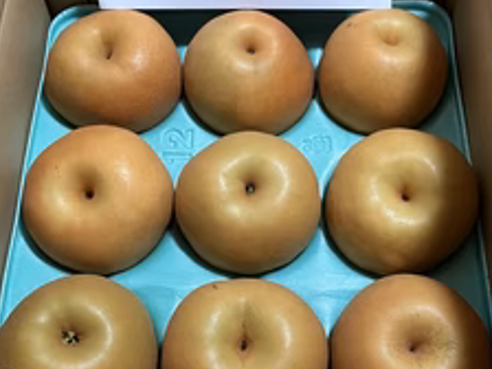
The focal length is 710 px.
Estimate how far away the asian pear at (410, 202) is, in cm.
44.8
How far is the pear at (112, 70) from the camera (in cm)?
51.3
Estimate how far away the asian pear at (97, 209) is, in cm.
46.3
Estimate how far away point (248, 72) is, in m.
0.473
